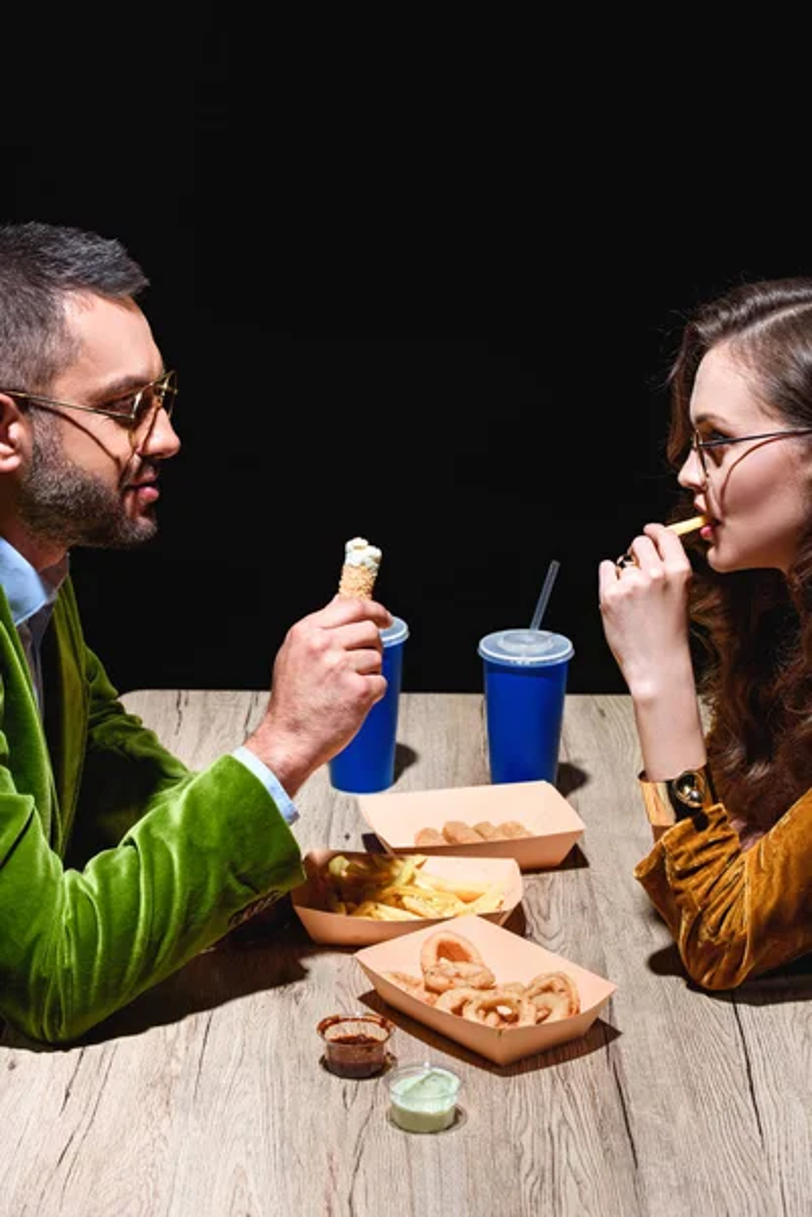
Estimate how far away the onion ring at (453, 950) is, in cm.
224.8
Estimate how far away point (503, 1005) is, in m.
2.10
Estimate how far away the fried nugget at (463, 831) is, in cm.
261.5
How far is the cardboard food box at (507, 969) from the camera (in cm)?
217.6
